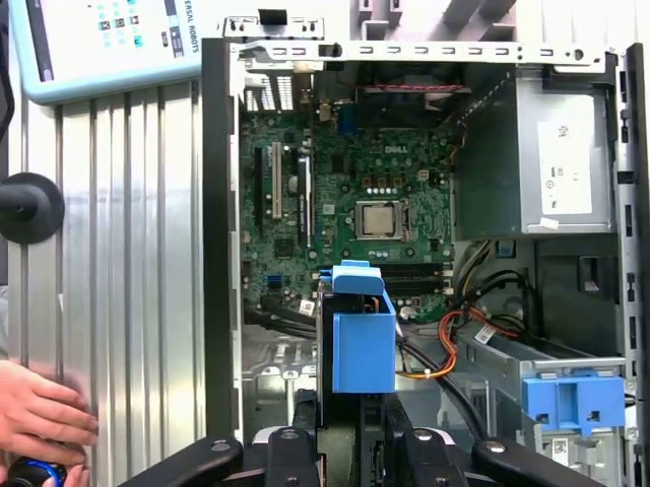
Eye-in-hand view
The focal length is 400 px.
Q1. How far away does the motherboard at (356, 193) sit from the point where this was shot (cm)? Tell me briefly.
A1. About 46.9 centimeters from the camera.

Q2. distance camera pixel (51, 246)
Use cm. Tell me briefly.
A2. 46.6 centimeters, roughly.

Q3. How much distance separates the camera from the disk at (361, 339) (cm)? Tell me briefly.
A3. Depth: 12.6 centimeters.

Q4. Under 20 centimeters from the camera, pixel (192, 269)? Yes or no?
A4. no

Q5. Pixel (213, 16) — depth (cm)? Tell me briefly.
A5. Maybe 44.6 centimeters.

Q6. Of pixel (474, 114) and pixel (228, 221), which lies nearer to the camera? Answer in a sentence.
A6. Pixel (228, 221) is the nearer one.

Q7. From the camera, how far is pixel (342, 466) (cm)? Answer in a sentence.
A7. I'd say 13.6 centimeters.

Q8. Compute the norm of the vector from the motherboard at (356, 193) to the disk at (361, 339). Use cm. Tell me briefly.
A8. Around 35.6 centimeters.

